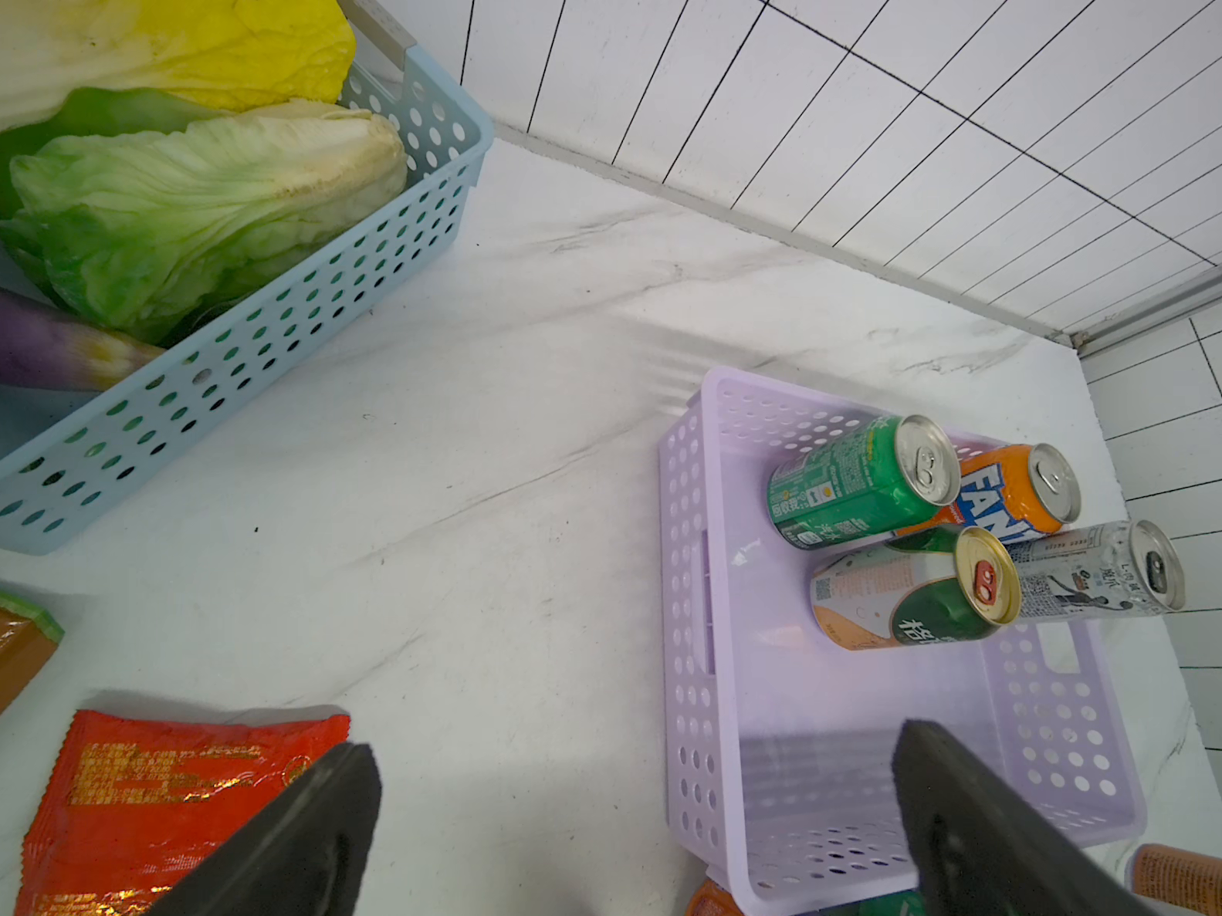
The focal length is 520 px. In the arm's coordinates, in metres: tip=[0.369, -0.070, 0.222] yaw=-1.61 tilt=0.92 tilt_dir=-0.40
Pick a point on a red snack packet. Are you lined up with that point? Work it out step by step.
Red snack packet: pixel (156, 789)
Going straight down, the gripper lands at: (438, 708)
Gap right in the picture ≈ -0.107 m
Gap up in the picture ≈ -0.025 m
Picture right, in the arm's axes = (cos(yaw), sin(yaw)) = (cos(-1.61), sin(-1.61)) = (-0.039, -0.999)
Picture up, in the arm's axes = (-sin(yaw), cos(yaw)) = (0.999, -0.039)
Move = gap right × picture right + gap up × picture up = -0.107 × (-0.039, -0.999) + (-0.025) × (0.999, -0.039) = (-0.021, 0.108) m
New position = tip + move = (0.369, -0.070) + (-0.021, 0.108) = (0.348, 0.038) m
Length of the move = √((-0.021)² + 0.108²) = 0.110 m
Lined up (within 0.02 m)? 0.110 ≥ 0.02, so no
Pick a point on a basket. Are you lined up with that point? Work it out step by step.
Basket: pixel (789, 711)
Going straight down, the gripper lands at: (438, 708)
Gap right in the picture ≈ 0.229 m
Gap up in the picture ≈ -0.007 m
Picture right, in the arm's axes = (cos(yaw), sin(yaw)) = (cos(-1.61), sin(-1.61)) = (-0.039, -0.999)
Picture up, in the arm's axes = (-sin(yaw), cos(yaw)) = (0.999, -0.039)
Move = gap right × picture right + gap up × picture up = 0.229 × (-0.039, -0.999) + (-0.007) × (0.999, -0.039) = (-0.016, -0.228) m
New position = tip + move = (0.369, -0.070) + (-0.016, -0.228) = (0.353, -0.298) m
Length of the move = √((-0.016)² + (-0.228)²) = 0.229 m
Lined up (within 0.02 m)? 0.229 ≥ 0.02, so no
